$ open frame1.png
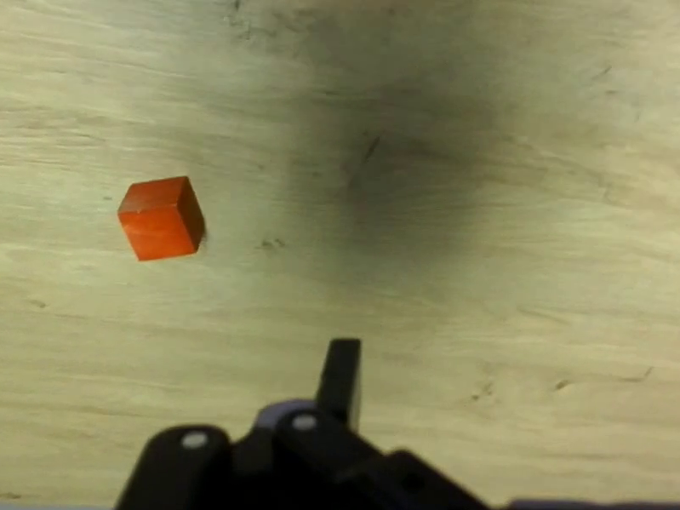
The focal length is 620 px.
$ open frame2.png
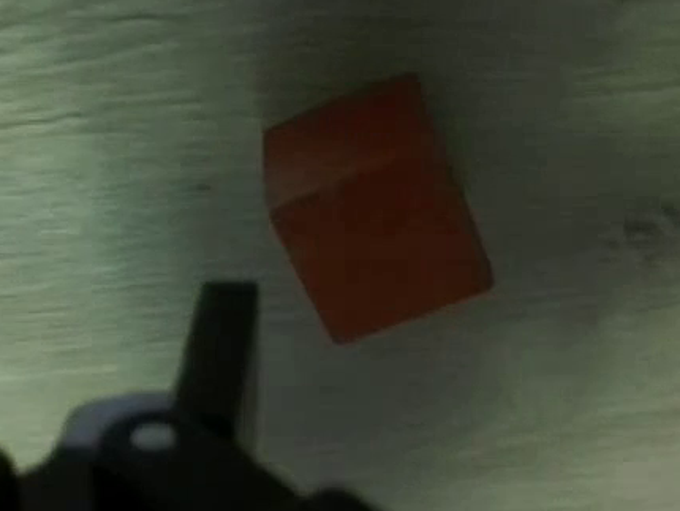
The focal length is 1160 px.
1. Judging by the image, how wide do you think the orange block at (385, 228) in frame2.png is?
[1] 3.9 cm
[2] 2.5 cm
1
